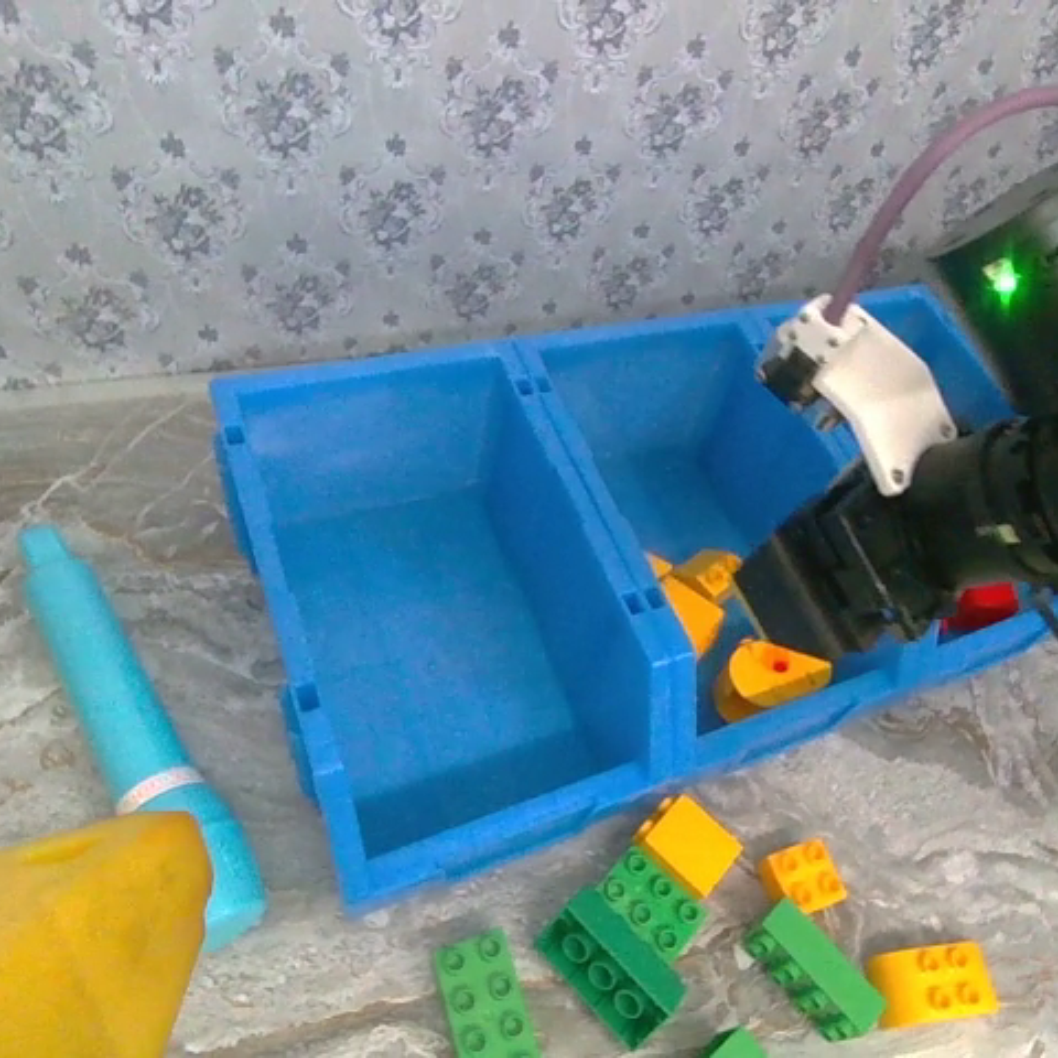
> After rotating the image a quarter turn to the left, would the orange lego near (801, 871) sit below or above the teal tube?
Above.
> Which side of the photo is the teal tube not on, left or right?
Right.
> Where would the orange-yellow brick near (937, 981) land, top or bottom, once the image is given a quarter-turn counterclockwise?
Top.
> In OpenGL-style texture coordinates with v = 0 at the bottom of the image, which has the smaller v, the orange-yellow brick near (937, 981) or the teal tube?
The orange-yellow brick.
